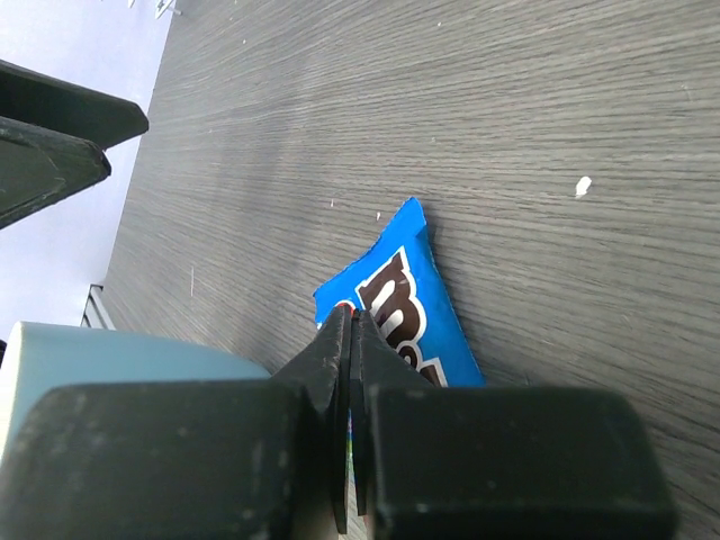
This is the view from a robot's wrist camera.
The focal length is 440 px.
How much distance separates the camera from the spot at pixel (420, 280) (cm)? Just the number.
13.5
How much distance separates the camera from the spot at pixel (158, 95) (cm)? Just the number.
53.1
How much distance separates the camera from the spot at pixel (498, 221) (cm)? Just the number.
13.4
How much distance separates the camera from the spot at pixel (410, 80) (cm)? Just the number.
17.8
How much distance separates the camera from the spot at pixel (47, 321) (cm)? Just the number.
61.7
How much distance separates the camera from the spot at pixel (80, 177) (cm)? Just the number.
14.6
